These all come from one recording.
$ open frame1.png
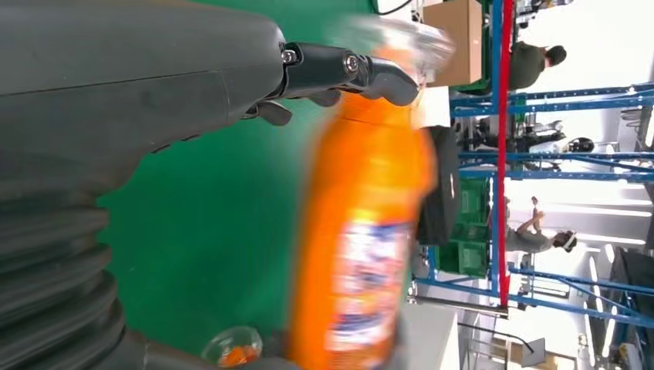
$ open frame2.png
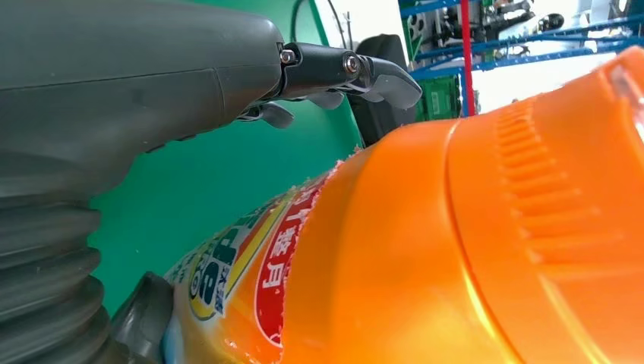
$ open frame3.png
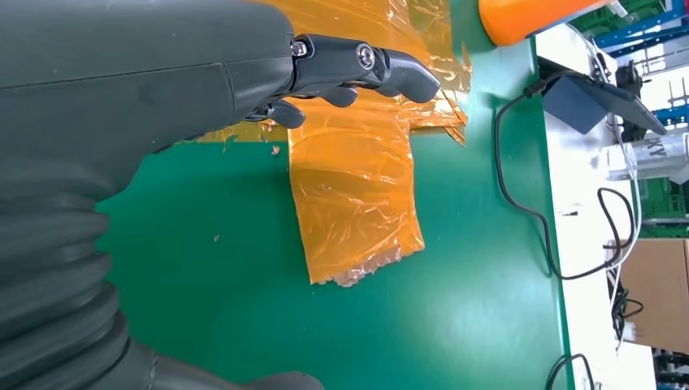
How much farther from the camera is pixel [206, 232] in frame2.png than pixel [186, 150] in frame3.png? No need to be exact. 21 cm
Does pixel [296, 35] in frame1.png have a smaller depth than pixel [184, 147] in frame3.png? no
